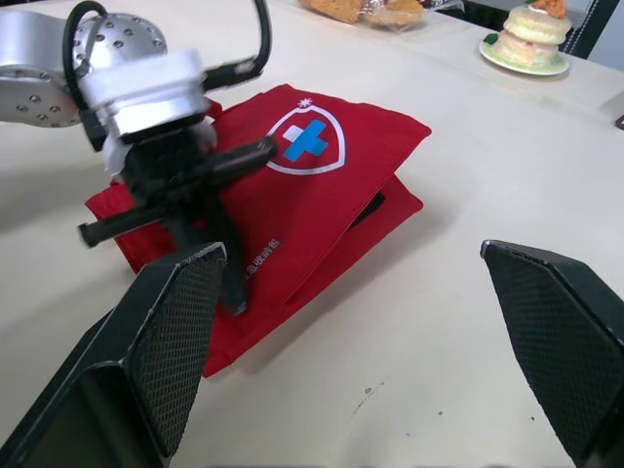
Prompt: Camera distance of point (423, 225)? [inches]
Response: 11.3 in.

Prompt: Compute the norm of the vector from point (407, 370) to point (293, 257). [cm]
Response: 8.9 cm.

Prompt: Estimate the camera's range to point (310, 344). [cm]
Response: 21.5 cm.

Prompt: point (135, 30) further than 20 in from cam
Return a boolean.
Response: False

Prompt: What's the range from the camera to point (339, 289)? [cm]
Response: 24.4 cm.

